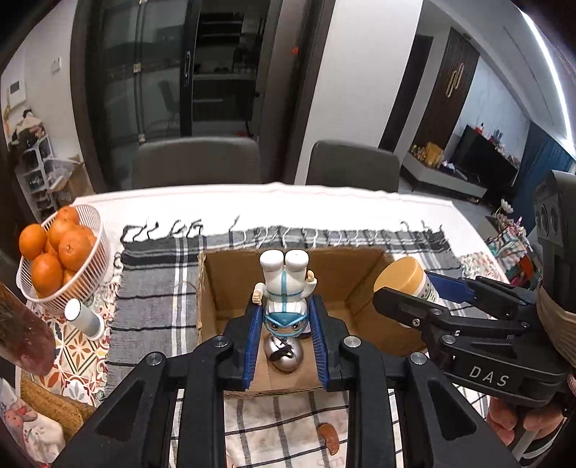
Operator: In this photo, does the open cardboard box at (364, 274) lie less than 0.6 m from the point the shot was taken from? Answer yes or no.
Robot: Yes
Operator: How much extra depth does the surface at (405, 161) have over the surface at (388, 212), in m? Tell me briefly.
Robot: Around 1.809 m deeper.
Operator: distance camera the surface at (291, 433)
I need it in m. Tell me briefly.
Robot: 0.222 m from the camera.
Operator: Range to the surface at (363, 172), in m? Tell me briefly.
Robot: 0.694 m from the camera.
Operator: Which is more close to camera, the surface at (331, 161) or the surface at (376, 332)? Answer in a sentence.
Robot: Pretty sure it's the surface at (376, 332).
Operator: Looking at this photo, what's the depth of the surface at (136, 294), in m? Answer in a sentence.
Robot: I'd say 0.319 m.
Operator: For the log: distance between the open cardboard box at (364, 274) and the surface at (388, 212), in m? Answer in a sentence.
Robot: They're about 0.378 m apart.
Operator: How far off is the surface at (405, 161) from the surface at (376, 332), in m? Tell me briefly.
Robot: Around 2.835 m, point to point.
